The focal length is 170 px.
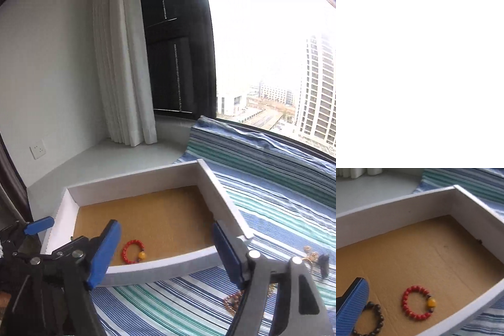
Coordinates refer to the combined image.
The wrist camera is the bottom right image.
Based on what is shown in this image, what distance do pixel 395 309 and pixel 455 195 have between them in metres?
0.357

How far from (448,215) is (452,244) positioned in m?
0.132

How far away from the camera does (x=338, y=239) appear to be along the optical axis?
1.284ft

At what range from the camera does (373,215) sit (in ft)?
1.306

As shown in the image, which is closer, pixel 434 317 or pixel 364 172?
pixel 434 317

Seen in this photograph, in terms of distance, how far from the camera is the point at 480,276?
0.383 meters

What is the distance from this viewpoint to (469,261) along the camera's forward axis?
0.411m

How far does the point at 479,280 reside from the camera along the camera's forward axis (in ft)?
1.229

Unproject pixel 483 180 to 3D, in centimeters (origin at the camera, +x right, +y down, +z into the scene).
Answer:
(25.4, -28.2, 61.2)

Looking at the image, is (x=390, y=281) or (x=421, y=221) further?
(x=421, y=221)

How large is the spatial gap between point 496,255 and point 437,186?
39.2cm

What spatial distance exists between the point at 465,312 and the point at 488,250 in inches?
10.31

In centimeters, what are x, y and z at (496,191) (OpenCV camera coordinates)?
(30.9, -24.1, 61.3)

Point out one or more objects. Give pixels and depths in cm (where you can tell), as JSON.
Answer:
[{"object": "red bead bracelet", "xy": [418, 303]}, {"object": "white foam-walled box", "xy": [393, 208], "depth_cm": 41.5}, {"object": "dark brown bead bracelet", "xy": [371, 322]}]

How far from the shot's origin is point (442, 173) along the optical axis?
2.137ft

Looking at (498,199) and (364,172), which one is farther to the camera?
(364,172)

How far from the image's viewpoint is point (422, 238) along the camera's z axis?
456 mm

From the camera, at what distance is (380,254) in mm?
408
